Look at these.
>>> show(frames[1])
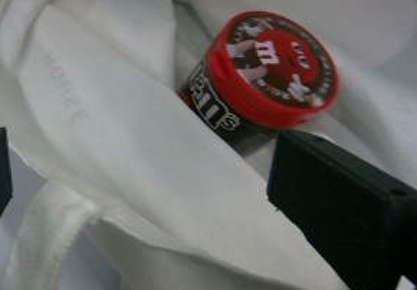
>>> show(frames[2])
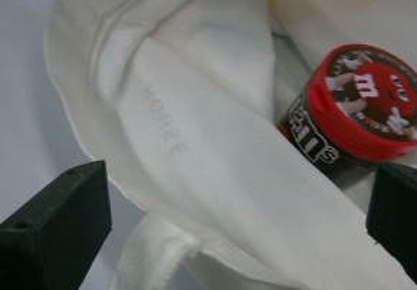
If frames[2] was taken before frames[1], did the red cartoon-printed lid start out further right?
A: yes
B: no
A
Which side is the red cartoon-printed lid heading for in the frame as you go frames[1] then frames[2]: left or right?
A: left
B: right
B
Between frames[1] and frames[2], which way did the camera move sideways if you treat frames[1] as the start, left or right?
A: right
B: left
B
